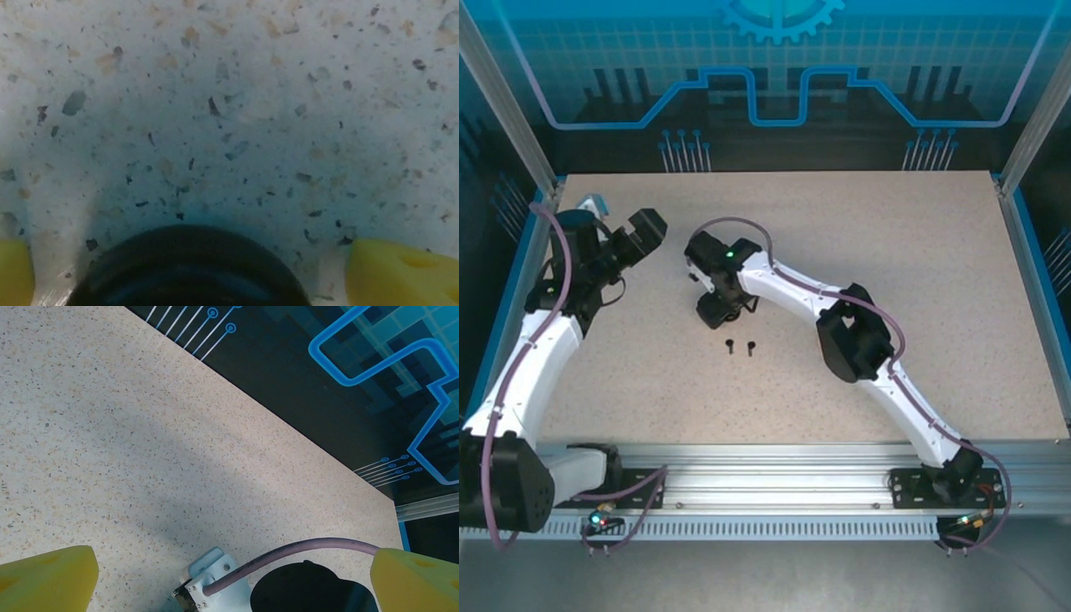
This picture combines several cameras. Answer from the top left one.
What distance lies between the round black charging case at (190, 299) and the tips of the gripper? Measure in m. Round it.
Roughly 0.02 m.
